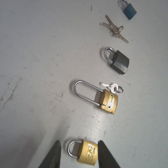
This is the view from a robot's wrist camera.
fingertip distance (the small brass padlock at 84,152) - 3.5 cm.
